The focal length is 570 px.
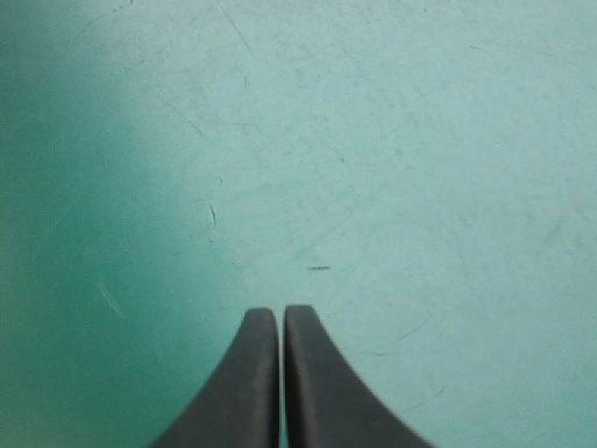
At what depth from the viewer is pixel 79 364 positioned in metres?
0.226

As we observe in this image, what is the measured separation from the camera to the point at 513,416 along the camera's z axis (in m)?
0.224

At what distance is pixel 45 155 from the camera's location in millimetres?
255

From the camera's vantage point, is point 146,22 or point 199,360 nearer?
point 199,360

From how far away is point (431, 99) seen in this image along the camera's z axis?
26.8 cm

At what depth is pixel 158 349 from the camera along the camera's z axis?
22.8 centimetres

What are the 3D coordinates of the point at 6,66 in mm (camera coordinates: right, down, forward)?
(-140, -75, 270)

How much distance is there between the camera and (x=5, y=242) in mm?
241

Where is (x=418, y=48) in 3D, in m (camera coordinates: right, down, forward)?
(0.058, -0.085, 0.278)

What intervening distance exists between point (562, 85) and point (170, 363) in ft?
0.704

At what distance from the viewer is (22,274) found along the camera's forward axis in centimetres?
23.7

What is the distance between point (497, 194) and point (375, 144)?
0.057 meters

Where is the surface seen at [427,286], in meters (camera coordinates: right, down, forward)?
(0.053, 0.026, 0.239)

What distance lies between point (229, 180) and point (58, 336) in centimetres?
9.4

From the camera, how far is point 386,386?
22.6 centimetres

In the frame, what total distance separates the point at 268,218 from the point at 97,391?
0.096 m

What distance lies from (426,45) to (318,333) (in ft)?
0.696

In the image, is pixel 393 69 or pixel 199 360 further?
pixel 393 69

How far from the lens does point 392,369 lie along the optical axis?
0.228 m

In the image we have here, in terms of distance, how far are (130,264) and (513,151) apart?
174mm
